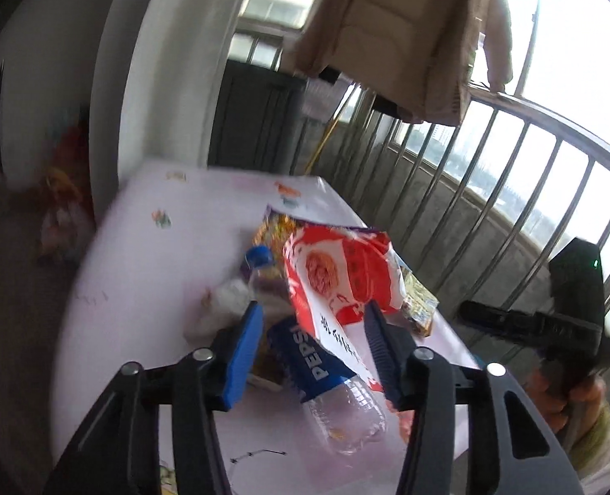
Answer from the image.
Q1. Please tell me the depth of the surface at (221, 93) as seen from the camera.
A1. About 77.9 cm

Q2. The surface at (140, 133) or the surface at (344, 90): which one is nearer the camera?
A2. The surface at (140, 133)

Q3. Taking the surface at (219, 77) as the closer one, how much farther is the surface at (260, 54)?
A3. About 48.5 cm

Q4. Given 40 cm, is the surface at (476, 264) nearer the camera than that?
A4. No

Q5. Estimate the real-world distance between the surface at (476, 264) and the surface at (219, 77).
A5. About 119.3 cm

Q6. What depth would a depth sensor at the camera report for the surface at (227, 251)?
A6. About 40.7 cm

